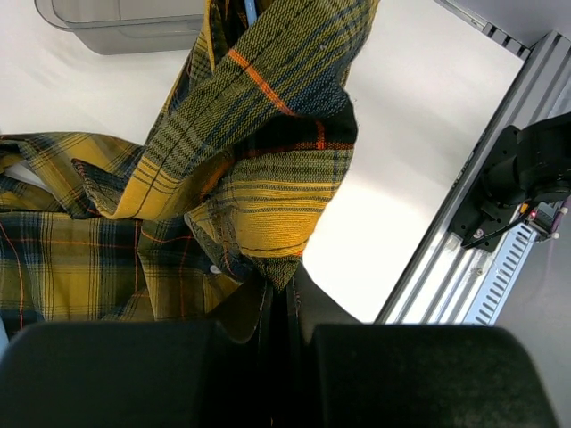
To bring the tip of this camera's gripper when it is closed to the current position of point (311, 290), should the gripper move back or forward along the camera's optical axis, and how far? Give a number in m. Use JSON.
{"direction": "back", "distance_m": 0.046}

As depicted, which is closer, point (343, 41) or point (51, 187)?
point (343, 41)

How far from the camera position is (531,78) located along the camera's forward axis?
559 millimetres

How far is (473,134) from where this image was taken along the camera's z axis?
530 mm

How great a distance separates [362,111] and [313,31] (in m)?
0.460

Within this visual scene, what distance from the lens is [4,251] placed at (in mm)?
372

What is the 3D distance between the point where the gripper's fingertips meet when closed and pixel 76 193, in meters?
0.332

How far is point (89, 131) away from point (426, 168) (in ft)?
1.547

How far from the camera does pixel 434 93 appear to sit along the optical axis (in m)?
0.536

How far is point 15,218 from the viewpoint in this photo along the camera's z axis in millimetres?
355

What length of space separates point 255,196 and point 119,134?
0.430 meters

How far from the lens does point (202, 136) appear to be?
0.093 meters

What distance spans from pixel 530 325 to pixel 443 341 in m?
0.562

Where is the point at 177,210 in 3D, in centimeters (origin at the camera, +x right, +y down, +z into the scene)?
(-4.0, -0.2, 12.8)

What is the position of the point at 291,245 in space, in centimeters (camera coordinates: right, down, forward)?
(0.1, 0.9, 10.7)

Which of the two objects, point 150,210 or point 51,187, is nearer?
point 150,210

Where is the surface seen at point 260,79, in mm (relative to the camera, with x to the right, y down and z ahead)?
(-6, -33, 84)

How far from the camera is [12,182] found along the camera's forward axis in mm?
399

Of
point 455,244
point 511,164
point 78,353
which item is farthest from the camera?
point 455,244

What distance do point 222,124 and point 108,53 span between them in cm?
49.4

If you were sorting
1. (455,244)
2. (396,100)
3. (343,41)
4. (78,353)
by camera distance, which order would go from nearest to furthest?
(78,353) → (343,41) → (455,244) → (396,100)

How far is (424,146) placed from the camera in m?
0.514

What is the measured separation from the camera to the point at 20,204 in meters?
0.385

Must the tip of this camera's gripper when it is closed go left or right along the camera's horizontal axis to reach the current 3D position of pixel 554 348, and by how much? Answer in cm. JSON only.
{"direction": "right", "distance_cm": 2.8}

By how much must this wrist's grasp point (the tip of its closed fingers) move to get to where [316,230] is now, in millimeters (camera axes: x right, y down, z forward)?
(41, -2, 318)

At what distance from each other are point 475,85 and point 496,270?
29.4 centimetres
